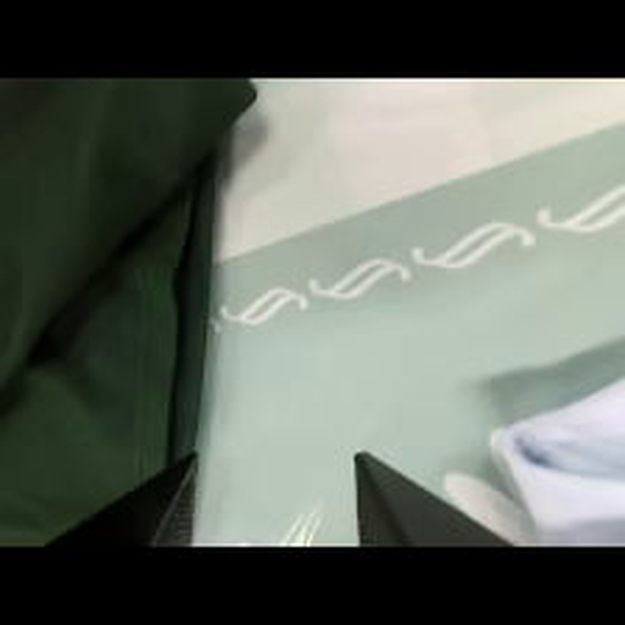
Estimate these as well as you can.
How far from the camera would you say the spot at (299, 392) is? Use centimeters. That's 23.6cm.
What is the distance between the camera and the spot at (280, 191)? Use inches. That's 8.2in.
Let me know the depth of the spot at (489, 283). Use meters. It's about 0.192m away.
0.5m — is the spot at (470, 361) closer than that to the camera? yes
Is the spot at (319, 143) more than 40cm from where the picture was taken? no
